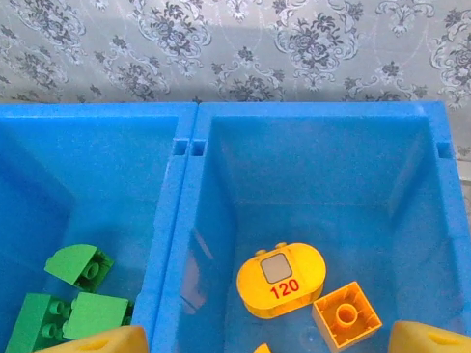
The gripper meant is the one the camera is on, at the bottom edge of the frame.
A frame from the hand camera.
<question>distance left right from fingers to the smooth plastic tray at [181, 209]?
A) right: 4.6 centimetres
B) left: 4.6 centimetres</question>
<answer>B</answer>
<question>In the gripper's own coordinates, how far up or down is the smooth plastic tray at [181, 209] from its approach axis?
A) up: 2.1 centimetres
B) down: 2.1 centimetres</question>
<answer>B</answer>
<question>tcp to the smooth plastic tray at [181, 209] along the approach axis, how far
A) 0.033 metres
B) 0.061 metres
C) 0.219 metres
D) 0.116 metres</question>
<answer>D</answer>
